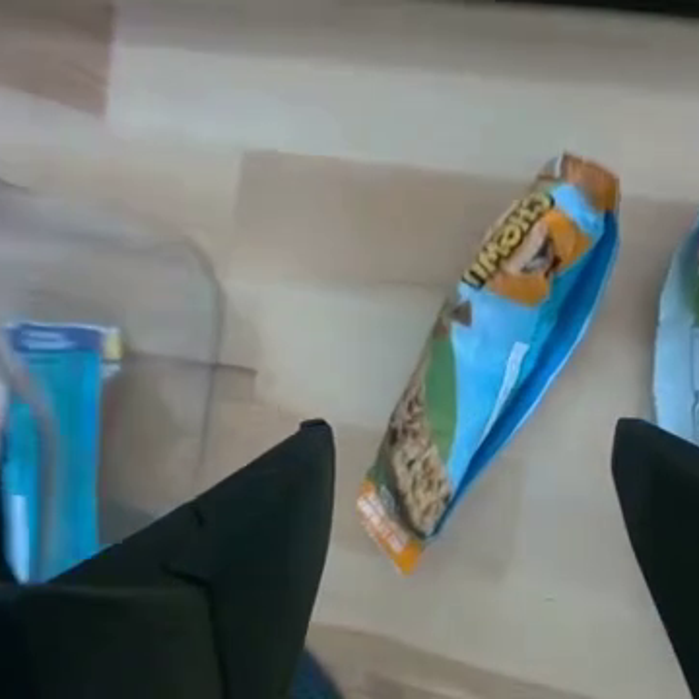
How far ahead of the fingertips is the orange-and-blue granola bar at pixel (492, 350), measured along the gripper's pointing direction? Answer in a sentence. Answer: The forward offset of the orange-and-blue granola bar at pixel (492, 350) from the gripper's fingertips along the approach axis is 8cm.
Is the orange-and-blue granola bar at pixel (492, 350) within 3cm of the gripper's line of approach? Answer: yes
